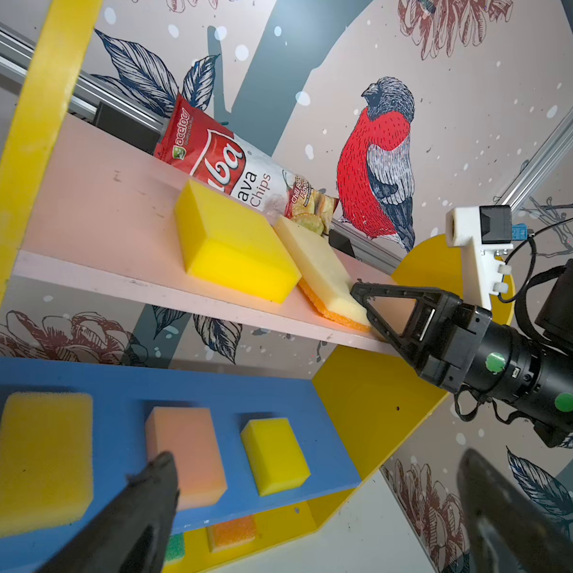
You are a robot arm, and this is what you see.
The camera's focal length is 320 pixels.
For the small yellow block at (281, 470) to get to the coarse yellow sponge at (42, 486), it must be dragged across the image to the left.
depth from camera, the coarse yellow sponge vs the small yellow block at (281, 470): closer
best vertical move in the frame to get closer to the coarse yellow sponge: down
